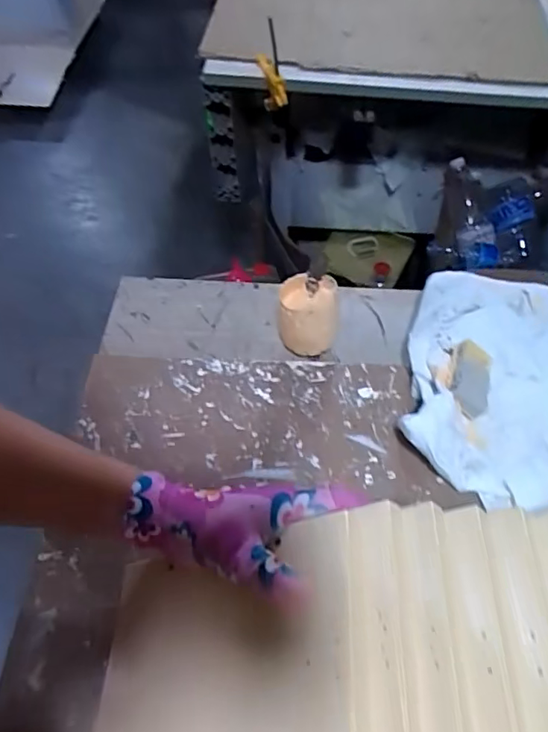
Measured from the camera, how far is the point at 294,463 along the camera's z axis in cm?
46.9

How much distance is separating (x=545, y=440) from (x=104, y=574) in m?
0.388

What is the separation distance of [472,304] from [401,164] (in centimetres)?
95.2

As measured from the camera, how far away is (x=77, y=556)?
416 millimetres

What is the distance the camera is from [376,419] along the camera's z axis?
19.34 inches

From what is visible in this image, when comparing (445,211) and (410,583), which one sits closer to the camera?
(410,583)

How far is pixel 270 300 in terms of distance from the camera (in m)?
0.591

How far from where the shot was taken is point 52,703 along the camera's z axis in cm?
36.1

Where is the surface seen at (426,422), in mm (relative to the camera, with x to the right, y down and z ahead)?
(129, 50, 431)

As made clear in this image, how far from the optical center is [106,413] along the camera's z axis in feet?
1.665

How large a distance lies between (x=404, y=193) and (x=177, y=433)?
1.191 m

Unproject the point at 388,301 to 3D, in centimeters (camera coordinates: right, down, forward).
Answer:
(13.0, -6.9, 59.6)

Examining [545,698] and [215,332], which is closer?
[545,698]

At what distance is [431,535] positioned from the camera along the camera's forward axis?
294 mm

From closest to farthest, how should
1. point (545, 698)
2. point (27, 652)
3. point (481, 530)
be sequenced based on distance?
point (545, 698) < point (481, 530) < point (27, 652)

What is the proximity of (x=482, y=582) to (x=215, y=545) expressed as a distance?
15.7 cm

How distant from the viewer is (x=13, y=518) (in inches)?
14.55

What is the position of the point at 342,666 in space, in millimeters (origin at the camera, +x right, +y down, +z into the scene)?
(35, 157, 256)

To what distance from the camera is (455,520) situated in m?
0.302

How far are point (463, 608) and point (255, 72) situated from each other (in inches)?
37.49

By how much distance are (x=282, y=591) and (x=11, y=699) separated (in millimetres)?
233

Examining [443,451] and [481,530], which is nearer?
[481,530]

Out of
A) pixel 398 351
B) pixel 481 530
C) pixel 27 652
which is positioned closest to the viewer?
pixel 481 530
